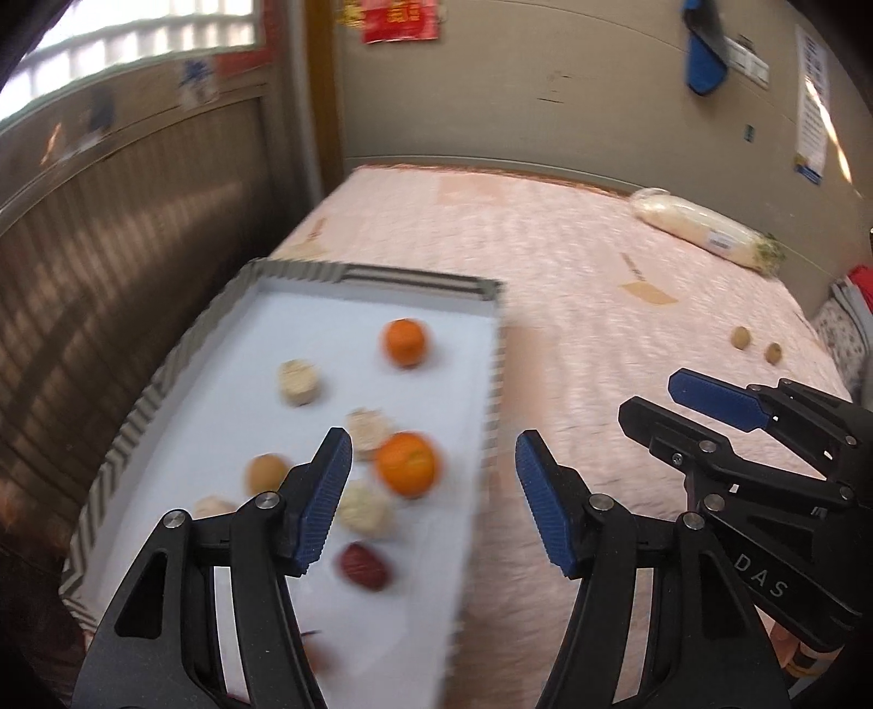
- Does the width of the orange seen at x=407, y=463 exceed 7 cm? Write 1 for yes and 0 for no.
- 0
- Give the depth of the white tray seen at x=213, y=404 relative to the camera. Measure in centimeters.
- I'd estimate 20.4 cm.
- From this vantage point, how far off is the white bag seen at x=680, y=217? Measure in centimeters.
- I'd say 38.2 cm.
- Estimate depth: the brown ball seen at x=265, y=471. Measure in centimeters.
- Approximately 15.1 cm.
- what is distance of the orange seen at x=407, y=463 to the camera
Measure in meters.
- I'd estimate 0.154 m.
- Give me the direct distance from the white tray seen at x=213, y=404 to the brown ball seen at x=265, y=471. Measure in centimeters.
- Roughly 9.2 cm.
